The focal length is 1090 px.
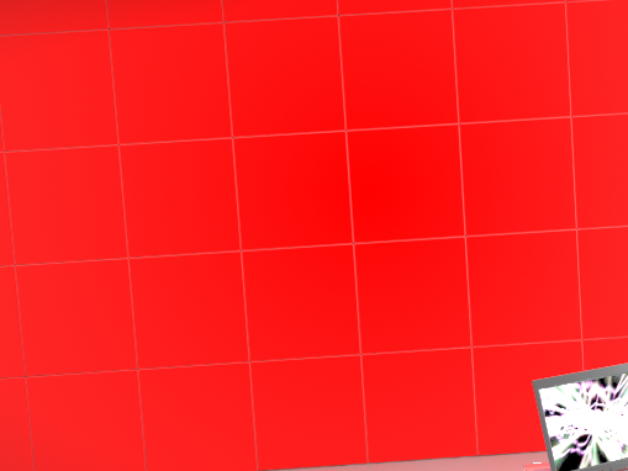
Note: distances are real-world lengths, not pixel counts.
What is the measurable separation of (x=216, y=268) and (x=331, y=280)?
512 millimetres

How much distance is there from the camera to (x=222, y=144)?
16.0 feet

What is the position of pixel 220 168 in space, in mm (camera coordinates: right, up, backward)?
(-410, 295, -4888)

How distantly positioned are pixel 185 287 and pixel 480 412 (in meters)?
1.44

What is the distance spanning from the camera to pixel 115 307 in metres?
4.94

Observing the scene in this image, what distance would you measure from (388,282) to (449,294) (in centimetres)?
28

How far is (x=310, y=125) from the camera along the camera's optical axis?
15.9 feet

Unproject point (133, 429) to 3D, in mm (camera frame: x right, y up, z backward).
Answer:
(-806, -874, -4957)

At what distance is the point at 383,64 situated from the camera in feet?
15.8

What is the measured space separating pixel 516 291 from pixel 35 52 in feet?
7.73

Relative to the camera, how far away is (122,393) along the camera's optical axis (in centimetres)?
495

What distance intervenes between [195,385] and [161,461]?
38cm

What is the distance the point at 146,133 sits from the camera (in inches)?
193

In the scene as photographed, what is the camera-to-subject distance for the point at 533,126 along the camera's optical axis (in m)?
4.81

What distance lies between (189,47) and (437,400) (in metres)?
1.91

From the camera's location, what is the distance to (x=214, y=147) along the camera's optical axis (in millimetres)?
4883

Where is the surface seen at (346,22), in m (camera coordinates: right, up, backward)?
(0.14, 0.93, -4.83)

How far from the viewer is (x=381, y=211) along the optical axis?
4.86 meters
